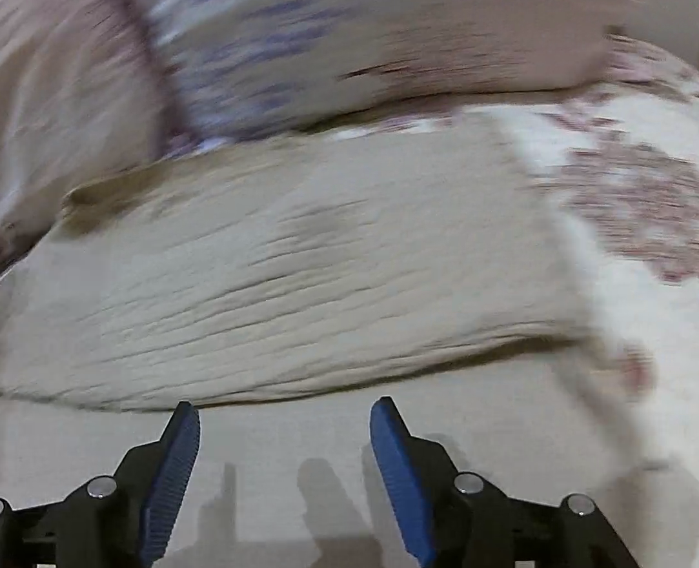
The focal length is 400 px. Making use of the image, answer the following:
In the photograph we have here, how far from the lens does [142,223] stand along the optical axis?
24.9 cm

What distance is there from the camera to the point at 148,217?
0.25m

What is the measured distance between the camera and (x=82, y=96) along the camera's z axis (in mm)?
235

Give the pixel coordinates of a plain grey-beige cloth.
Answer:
[287,289]

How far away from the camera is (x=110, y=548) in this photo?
0.05 meters

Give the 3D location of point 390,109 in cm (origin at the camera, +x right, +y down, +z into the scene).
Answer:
(3.3, -12.6, 27.0)

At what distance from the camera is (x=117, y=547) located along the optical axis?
0.05 m

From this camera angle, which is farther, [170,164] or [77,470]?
[170,164]

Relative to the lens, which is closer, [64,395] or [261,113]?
[64,395]

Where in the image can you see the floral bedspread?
[674, 250]

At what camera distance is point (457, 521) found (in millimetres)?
70

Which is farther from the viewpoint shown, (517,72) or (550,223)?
(517,72)

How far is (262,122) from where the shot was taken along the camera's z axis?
272 mm

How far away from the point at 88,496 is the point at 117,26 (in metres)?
0.31

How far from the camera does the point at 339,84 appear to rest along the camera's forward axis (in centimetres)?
25.9

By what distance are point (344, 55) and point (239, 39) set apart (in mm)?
73

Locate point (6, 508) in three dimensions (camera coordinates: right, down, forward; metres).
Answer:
(-0.068, 0.046, 0.048)

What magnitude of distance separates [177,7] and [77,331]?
0.770 feet

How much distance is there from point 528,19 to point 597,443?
0.892 ft
